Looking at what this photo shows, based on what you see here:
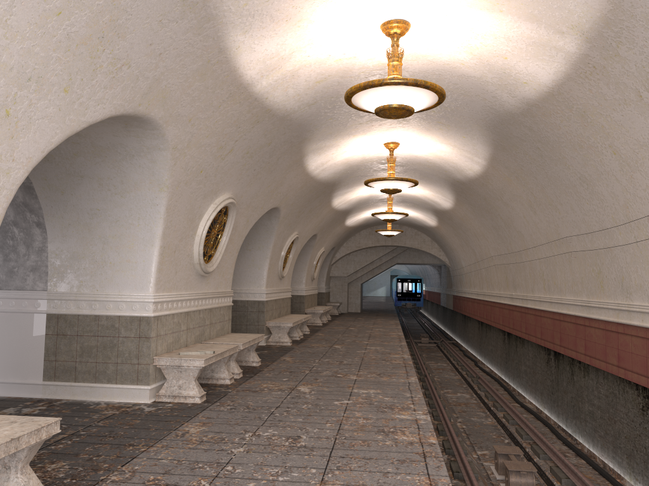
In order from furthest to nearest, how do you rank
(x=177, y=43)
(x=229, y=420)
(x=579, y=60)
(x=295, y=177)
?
(x=295, y=177) > (x=229, y=420) > (x=579, y=60) > (x=177, y=43)

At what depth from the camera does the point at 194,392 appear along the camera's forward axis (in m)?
6.42

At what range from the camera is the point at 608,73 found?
5047mm

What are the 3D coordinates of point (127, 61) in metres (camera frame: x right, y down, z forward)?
(-1.50, -1.38, 4.27)

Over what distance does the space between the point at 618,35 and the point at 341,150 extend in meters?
6.16

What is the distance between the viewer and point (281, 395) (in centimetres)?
690

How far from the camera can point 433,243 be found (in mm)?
24453

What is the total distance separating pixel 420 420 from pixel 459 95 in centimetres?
417

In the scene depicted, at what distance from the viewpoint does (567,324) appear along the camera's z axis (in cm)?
913

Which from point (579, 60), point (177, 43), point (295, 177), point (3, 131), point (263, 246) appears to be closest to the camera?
point (3, 131)

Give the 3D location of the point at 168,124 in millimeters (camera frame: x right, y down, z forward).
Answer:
(-1502, -1141, 5427)

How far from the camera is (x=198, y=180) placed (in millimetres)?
6800

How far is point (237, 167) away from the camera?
7706 millimetres

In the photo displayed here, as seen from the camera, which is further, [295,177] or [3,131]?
[295,177]

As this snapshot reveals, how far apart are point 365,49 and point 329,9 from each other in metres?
1.09

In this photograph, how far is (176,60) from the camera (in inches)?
187

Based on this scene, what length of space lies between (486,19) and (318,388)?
4826mm

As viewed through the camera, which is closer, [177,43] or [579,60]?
[177,43]

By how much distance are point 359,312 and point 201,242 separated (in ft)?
65.7

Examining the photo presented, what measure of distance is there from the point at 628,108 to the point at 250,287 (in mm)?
8778

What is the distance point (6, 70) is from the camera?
3.36m

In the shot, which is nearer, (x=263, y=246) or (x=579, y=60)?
(x=579, y=60)

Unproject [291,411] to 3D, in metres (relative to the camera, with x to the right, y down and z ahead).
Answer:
(-0.36, 1.83, 6.10)
